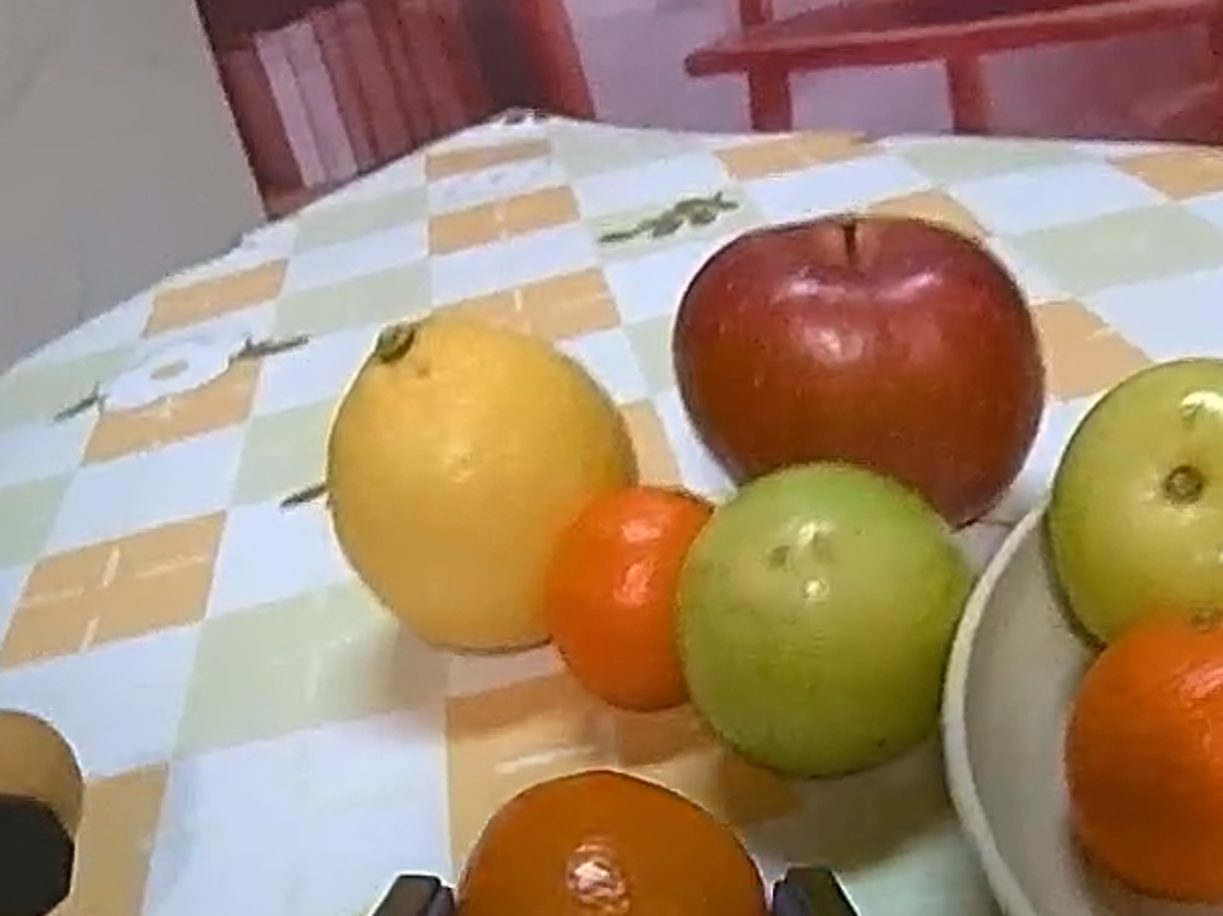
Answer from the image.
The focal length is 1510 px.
Looking at this photo's reflection in a mirror, which side of the picture is the red apple seen at x=834, y=339 on, left or right?
Options: right | left
-> left
If a level laser beam moves downward across the image from its top, which of the red apple seen at x=834, y=339 or the green apple seen at x=822, y=594 does it cross first?
Options: the red apple | the green apple
-> the red apple
